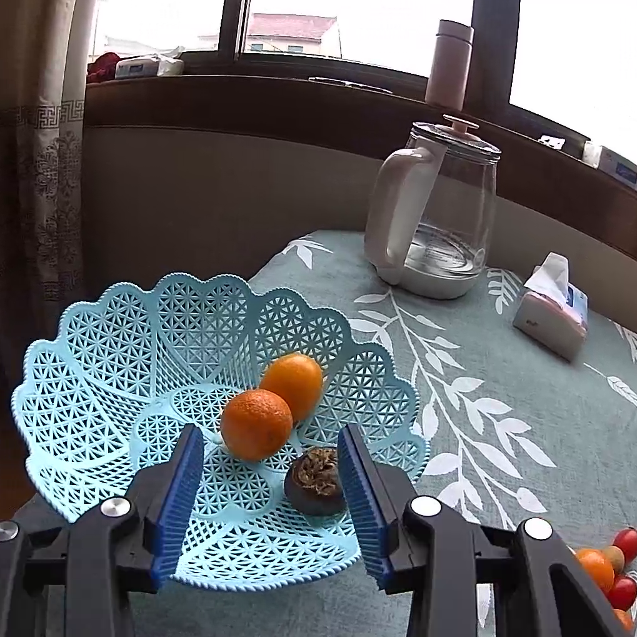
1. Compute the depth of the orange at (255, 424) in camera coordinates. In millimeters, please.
It's 198 millimeters away.
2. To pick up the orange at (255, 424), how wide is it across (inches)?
About 1.6 inches across.
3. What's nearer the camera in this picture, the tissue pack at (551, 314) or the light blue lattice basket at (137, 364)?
The light blue lattice basket, by the look of it.
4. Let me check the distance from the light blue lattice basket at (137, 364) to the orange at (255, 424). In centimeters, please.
roughly 10.0 centimeters
